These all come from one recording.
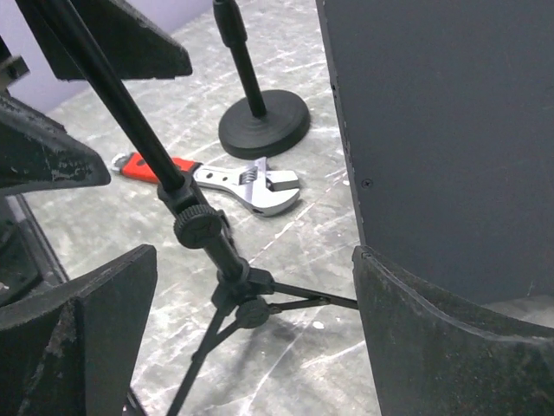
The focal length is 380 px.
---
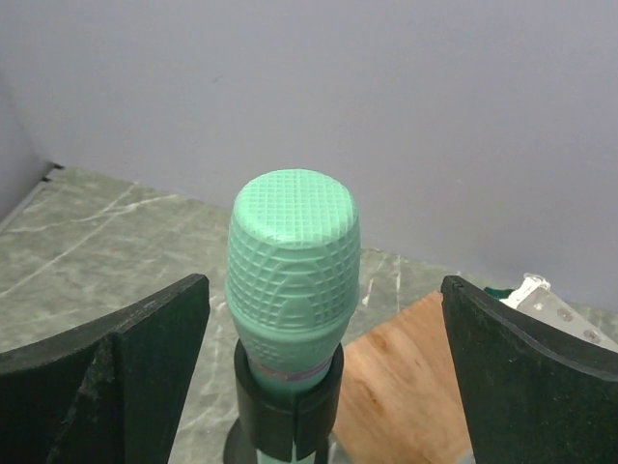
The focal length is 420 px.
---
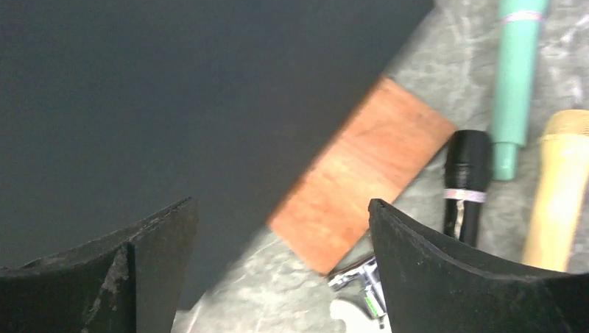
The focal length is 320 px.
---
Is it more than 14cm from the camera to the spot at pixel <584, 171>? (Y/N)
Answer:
Y.
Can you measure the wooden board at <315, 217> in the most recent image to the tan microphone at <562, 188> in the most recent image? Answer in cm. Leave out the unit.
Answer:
23.7
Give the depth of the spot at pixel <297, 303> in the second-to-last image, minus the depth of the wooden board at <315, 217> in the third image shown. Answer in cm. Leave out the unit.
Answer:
-23.9
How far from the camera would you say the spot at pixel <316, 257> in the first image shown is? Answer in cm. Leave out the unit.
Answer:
31.9
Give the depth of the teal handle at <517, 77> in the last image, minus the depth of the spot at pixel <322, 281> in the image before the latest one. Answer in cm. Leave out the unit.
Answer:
20.6
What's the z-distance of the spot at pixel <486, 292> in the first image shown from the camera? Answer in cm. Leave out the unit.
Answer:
23.2
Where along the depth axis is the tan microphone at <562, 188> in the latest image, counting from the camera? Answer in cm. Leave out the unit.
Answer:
29.4
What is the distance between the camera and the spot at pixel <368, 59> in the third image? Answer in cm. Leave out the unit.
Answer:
33.3
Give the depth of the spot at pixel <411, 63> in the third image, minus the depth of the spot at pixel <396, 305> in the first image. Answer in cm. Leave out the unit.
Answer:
28.6
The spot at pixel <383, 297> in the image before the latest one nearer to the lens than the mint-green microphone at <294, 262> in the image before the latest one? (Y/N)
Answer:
N.
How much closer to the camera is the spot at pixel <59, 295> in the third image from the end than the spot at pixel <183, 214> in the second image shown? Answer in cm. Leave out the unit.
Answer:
54.5
